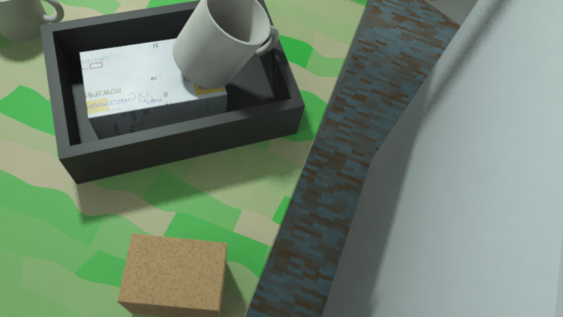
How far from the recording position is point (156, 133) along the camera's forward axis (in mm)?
561

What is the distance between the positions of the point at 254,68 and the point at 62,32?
0.264 meters

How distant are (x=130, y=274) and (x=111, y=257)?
0.337 feet

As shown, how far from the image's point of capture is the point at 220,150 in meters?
0.643

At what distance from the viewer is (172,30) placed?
2.215ft

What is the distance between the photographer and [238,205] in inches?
24.13

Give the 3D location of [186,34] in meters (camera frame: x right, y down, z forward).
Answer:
(-0.114, -0.148, 0.563)

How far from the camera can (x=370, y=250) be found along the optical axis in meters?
1.071

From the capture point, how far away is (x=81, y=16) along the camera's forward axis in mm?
714

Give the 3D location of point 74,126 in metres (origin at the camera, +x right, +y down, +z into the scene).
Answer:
(-0.267, -0.042, 0.605)

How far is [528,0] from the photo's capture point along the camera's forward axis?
26.07 inches

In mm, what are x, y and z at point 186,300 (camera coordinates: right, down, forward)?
(-95, 143, 472)

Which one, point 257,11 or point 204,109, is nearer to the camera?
point 257,11

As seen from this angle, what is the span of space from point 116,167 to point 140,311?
0.596 feet

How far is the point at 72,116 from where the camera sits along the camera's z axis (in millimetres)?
602

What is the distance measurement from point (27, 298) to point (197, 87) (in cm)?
32.0

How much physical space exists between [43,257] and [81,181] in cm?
10.1

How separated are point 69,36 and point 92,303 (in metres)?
0.346

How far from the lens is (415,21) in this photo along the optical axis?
1960 mm
